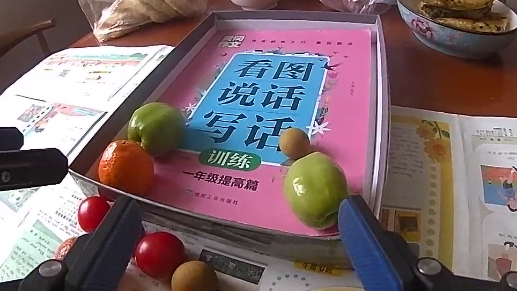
In the real world, how wide is the green fruit seen at (315, 182)? Report lengths in cm. Format: JSON
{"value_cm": 3.6}
The small brown kiwi seen at (294, 143) to the newspaper seen at (491, 196), how far? Report lengths in cm. Format: JSON
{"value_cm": 16.6}
How far away from the viewer does the green fruit seen at (315, 182) sit? Report lengths in cm. Format: JSON
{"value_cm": 18.3}
Tell me the distance from the camera to the newspaper seen at (491, 196). Report lengths in cm. Format: JSON
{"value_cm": 19.5}
